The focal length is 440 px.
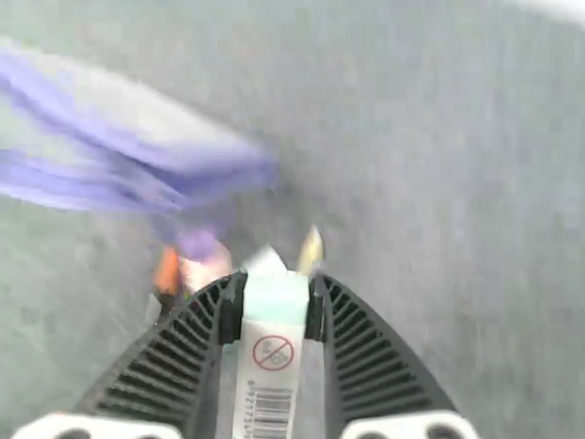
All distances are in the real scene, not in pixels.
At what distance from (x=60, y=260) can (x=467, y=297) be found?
27.5 cm

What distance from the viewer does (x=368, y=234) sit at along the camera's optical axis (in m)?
0.312

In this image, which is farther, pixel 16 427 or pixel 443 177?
pixel 443 177

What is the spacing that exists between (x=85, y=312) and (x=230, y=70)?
0.220 m

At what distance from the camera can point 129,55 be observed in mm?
387

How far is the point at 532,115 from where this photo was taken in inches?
13.86

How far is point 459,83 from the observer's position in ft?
1.203

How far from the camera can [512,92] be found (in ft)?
1.186

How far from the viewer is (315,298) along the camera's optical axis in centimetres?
12.0

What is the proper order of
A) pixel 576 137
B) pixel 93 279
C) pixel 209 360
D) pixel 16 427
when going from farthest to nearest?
1. pixel 576 137
2. pixel 93 279
3. pixel 16 427
4. pixel 209 360

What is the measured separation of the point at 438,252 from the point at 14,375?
28.1 cm

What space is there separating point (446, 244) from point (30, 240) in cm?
28.9

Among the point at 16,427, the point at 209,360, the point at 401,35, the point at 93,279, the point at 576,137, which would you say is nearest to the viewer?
the point at 209,360

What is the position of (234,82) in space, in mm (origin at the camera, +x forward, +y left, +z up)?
(373, 48, 114)

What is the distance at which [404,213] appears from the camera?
0.319m

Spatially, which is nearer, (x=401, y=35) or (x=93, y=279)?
(x=93, y=279)

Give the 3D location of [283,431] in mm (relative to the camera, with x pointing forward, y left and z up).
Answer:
(130, 3, -61)

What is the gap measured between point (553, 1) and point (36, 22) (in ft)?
1.491

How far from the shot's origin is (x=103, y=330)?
288mm

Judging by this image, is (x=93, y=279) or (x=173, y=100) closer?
(x=93, y=279)

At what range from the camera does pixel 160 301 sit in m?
0.295

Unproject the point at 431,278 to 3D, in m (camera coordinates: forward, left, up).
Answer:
(0.298, -0.093, -0.040)

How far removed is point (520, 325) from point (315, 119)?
20.8 centimetres
